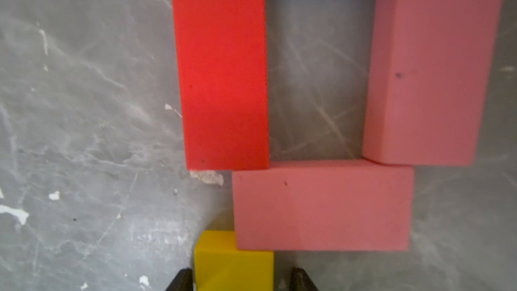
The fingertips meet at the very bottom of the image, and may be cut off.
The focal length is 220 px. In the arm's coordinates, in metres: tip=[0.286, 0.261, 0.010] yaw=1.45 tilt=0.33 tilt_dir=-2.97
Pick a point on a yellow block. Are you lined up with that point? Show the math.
Yellow block: at (234, 290)
Going straight down, the gripper lands at: (238, 281)
Error right in the image ≈ 0.000 m
Error up in the image ≈ 0.004 m
Image right, in the arm's axes = (cos(yaw), sin(yaw)) = (cos(1.45), sin(1.45)) = (0.121, 0.993)
Image up, in the arm's axes = (-sin(yaw), cos(yaw)) = (-0.993, 0.121)
Move = error right × image right + error up × image up = 0.000 × (0.121, 0.993) + 0.004 × (-0.993, 0.121) = (-0.004, 0.000) m
Goal = tip + move = (0.286, 0.261) + (-0.004, 0.000) = (0.282, 0.261) m
Length of the move = √((-0.004)² + 0.000²) = 0.004 m
Lined up (within 0.02 m)? 0.004 < 0.02, so yes
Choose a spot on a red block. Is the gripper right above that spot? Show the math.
Red block: at (222, 67)
Going straight down, the gripper lands at: (238, 281)
Error right in the image ≈ -0.005 m
Error up in the image ≈ 0.081 m
Image right, in the arm's axes = (cos(yaw), sin(yaw)) = (cos(1.45), sin(1.45)) = (0.121, 0.993)
Image up, in the arm's axes = (-sin(yaw), cos(yaw)) = (-0.993, 0.121)
Move = error right × image right + error up × image up = -0.005 × (0.121, 0.993) + 0.081 × (-0.993, 0.121) = (-0.081, 0.005) m
Goal = tip + move = (0.286, 0.261) + (-0.081, 0.005) = (0.205, 0.266) m
Length of the move = √((-0.081)² + 0.005²) = 0.081 m
Lined up (within 0.02 m)? 0.081 ≥ 0.02, so no
